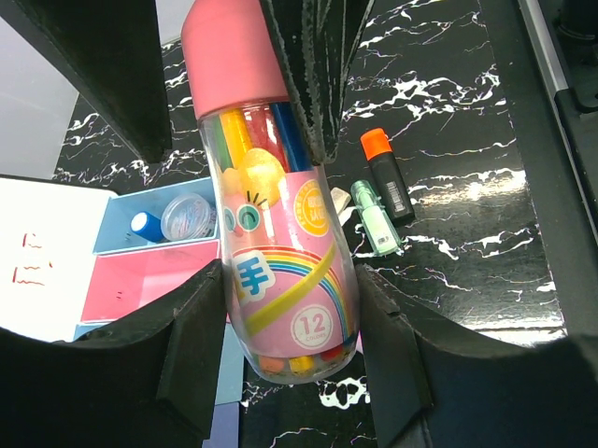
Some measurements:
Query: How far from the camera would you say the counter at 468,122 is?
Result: about 37.3 centimetres
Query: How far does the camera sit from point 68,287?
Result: about 44.1 centimetres
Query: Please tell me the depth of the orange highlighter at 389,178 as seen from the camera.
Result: about 36.8 centimetres
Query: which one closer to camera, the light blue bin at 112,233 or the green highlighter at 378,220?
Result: the green highlighter
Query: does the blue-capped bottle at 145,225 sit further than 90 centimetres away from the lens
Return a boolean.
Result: false
